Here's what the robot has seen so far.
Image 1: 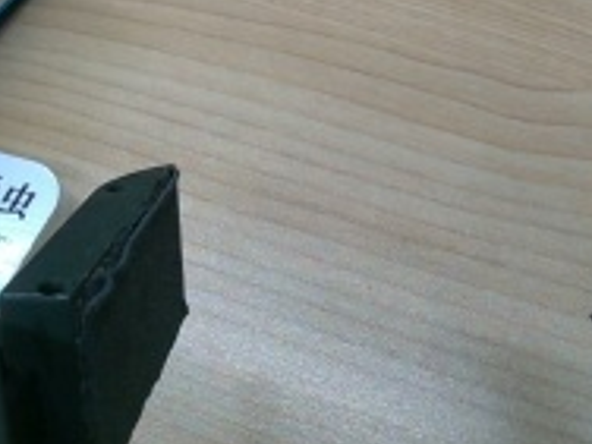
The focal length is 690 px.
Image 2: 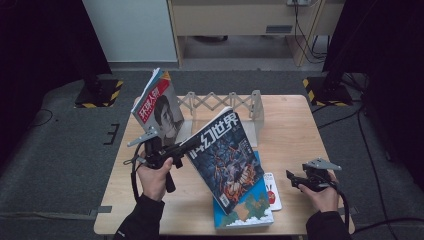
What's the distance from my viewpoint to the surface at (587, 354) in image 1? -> Around 13 cm.
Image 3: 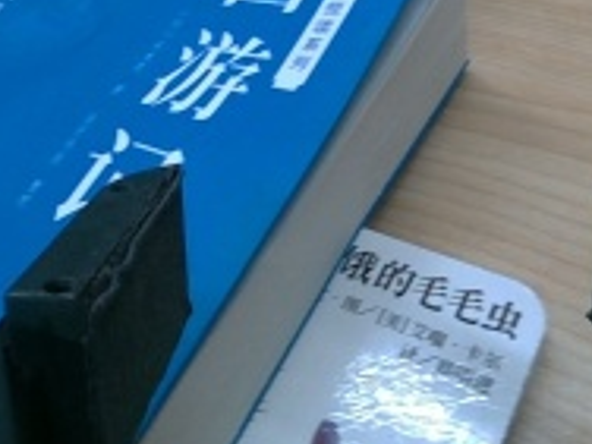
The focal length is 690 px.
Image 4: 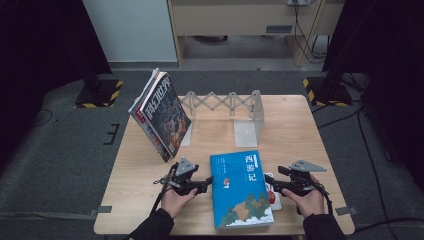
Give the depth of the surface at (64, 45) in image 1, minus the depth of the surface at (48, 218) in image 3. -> 4 cm.
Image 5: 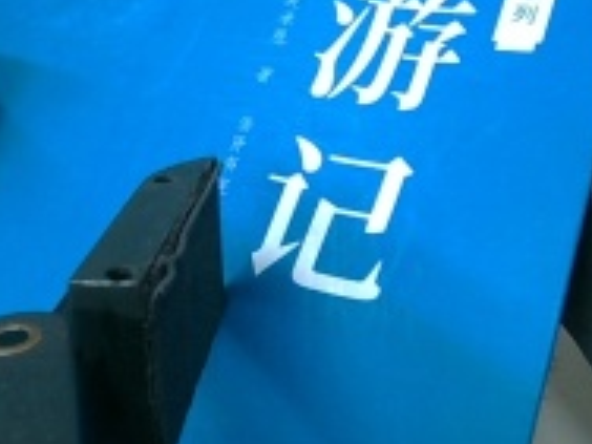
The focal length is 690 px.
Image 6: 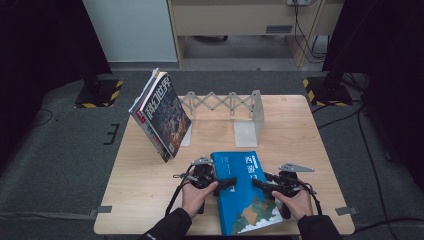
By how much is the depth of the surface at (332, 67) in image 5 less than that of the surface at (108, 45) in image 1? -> 7 cm.
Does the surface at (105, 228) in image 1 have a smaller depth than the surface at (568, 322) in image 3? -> Yep.
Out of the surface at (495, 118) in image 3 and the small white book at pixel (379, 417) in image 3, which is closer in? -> The small white book at pixel (379, 417) in image 3.
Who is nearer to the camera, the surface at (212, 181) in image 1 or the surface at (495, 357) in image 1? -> The surface at (495, 357) in image 1.
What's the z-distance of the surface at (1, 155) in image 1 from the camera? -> Around 15 cm.
